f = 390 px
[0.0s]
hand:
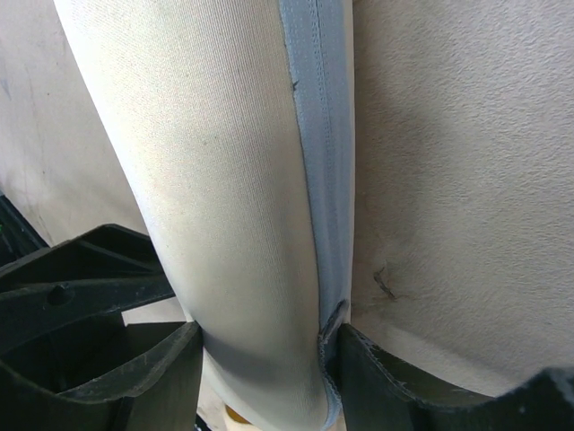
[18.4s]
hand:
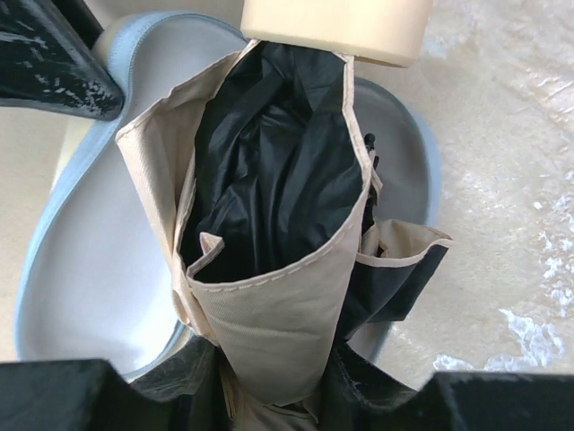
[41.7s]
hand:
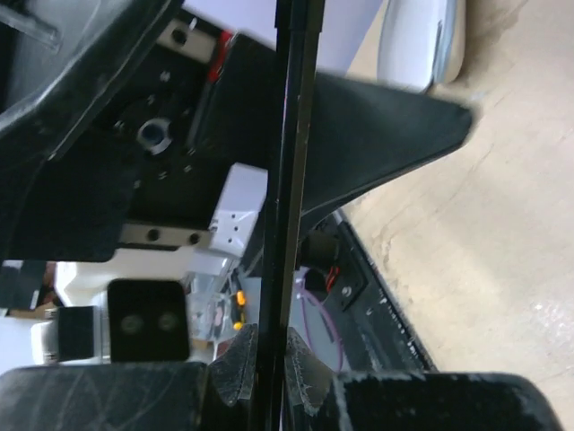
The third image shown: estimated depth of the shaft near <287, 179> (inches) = 4
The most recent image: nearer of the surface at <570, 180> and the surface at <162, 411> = surface at <162, 411>
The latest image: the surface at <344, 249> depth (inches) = 24
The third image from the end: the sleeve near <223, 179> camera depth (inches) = 4
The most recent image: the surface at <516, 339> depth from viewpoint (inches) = 14
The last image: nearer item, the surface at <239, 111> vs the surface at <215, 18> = surface at <239, 111>
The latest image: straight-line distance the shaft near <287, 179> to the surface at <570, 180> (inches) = 14
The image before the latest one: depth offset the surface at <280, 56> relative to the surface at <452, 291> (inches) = -3
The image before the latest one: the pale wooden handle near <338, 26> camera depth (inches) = 4
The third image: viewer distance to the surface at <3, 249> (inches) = 5
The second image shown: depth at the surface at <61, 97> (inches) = 5
